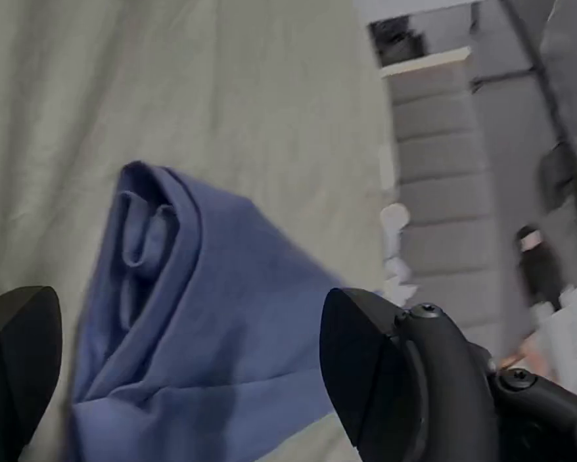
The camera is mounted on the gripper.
Judging by eye, point (x=416, y=108) is 1.35 m from the camera.
The nearer to the camera, of point (x=450, y=213) and point (x=512, y=33), is point (x=450, y=213).
Of point (x=451, y=138) and point (x=503, y=45), the lower depth value goes to point (x=451, y=138).
In camera coordinates, point (x=382, y=135) has a depth of 0.88 m.
